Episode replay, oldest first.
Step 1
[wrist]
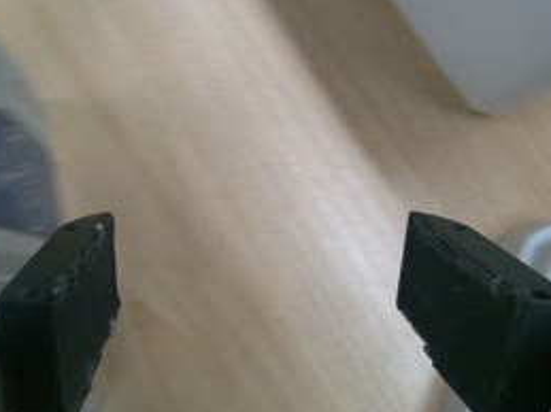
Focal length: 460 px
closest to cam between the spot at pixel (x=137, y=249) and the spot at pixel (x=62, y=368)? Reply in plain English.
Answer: The spot at pixel (x=62, y=368), I think.
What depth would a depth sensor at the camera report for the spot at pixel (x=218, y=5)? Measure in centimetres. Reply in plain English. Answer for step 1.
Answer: 21.2 centimetres or so.
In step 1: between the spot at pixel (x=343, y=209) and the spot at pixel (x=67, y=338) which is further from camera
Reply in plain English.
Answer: The spot at pixel (x=343, y=209) sits farther back.
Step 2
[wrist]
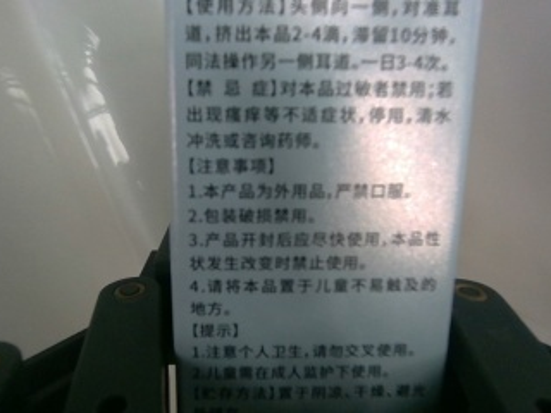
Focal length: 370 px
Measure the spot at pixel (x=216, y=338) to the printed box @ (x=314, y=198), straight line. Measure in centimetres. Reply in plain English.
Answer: Just about 2.9 centimetres.
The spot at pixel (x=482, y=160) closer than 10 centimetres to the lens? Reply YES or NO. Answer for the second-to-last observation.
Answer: NO
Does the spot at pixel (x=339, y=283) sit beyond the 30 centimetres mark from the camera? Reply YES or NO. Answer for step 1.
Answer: NO
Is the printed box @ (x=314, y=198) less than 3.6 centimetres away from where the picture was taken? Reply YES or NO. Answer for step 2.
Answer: NO
